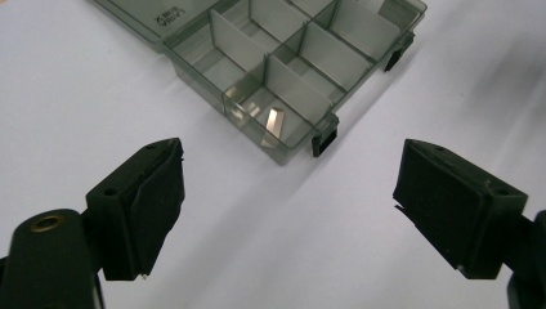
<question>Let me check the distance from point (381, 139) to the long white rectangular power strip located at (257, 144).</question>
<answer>no long white rectangular power strip in this image</answer>
